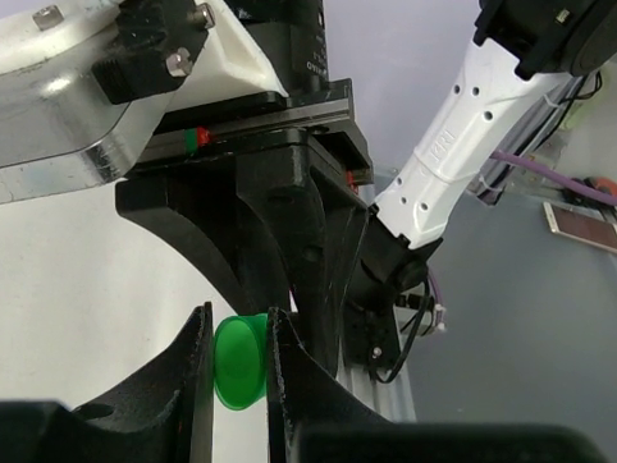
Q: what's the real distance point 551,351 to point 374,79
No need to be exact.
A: 452 millimetres
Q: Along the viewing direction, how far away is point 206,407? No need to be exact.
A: 96 millimetres
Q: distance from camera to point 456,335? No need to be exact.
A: 650 millimetres
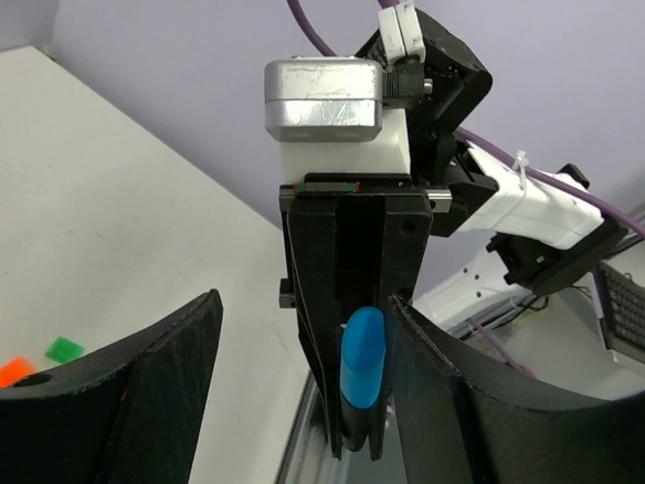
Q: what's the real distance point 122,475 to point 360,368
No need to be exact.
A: 94 millimetres
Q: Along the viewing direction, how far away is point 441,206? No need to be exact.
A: 204 millimetres
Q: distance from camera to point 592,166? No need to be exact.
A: 728 millimetres
